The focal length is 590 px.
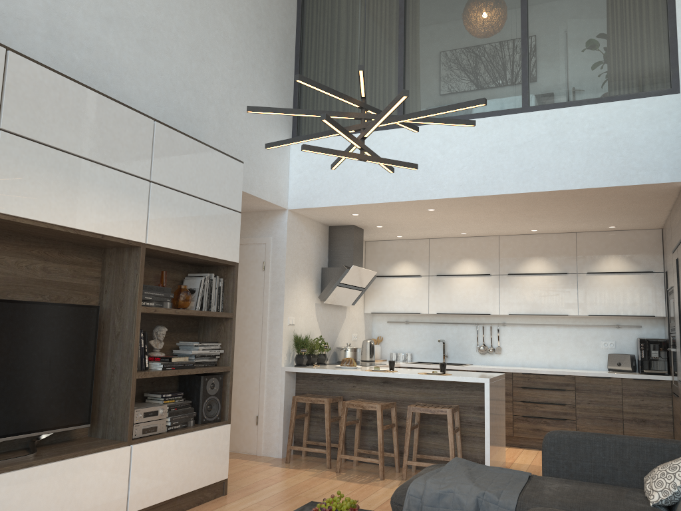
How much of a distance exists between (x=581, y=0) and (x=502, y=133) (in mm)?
1290

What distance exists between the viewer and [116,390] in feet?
11.5

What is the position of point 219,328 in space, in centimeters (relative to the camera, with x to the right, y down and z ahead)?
(-91, 55, 446)

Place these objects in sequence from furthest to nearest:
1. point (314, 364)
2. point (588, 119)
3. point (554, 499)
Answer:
point (314, 364), point (588, 119), point (554, 499)

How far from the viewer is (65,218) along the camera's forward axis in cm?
305

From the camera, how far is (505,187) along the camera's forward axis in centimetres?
504

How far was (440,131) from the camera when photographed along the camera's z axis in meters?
5.34

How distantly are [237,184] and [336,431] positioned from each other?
2591 millimetres

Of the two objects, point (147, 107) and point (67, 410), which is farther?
point (147, 107)

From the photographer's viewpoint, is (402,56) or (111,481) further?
(402,56)

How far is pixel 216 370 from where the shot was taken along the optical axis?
422cm

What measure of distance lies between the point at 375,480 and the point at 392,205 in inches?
96.2

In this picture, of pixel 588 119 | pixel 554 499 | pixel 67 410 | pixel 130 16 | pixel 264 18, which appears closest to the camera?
pixel 554 499

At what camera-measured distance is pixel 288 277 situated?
5.87 metres

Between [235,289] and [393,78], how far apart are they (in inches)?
104

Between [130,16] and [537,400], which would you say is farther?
[537,400]

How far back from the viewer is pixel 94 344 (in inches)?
136

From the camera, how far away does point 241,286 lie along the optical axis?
6.01m

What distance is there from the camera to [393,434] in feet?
16.9

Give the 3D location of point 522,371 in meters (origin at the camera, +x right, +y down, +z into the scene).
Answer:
(2.00, 1.28, 6.49)

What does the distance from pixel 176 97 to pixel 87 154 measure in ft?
4.51

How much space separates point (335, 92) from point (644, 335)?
5.46 metres

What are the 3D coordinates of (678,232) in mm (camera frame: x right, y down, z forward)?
(2845, -193, 4962)
